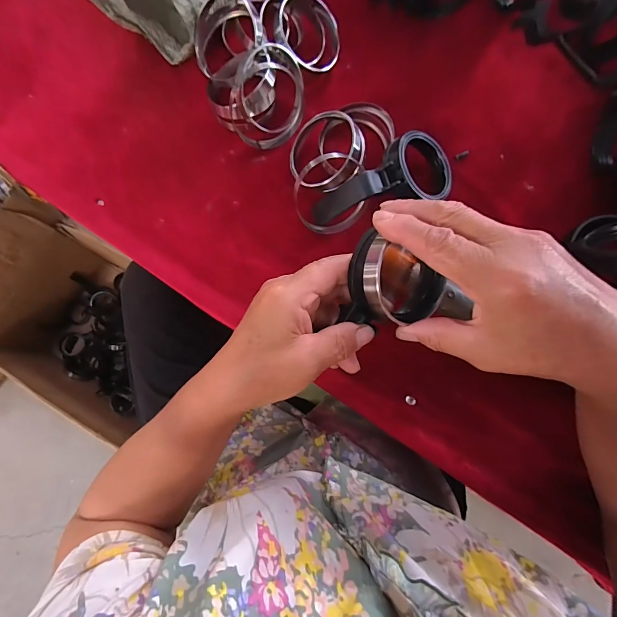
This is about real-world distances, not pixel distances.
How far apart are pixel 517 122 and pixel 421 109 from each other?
96mm

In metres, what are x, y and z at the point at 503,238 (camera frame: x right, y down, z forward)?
(0.103, -0.037, 0.202)

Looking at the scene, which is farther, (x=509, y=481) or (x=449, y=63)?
(x=449, y=63)

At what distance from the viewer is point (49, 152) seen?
0.368 meters

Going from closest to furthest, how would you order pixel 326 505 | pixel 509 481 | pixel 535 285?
1. pixel 535 285
2. pixel 326 505
3. pixel 509 481

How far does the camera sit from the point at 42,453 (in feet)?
3.466

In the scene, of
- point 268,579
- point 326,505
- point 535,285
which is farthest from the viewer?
point 326,505

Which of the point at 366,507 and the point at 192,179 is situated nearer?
the point at 366,507

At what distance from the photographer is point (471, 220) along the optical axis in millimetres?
212

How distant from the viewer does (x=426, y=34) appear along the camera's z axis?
0.407 metres

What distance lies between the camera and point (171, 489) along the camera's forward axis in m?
0.274

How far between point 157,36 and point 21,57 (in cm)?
16.6

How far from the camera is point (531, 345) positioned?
203 mm

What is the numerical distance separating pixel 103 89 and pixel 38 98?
74 millimetres

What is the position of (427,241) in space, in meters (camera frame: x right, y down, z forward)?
(0.066, -0.038, 0.211)

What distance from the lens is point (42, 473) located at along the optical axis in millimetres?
1063

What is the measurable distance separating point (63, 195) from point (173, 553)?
35.4 centimetres

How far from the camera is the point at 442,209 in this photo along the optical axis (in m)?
0.218

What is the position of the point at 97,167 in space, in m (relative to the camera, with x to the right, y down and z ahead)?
(-0.228, -0.151, 0.371)

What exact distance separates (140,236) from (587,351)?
36.8 centimetres

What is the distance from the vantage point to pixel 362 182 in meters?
0.320

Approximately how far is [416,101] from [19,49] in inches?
17.67

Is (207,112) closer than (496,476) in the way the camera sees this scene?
No
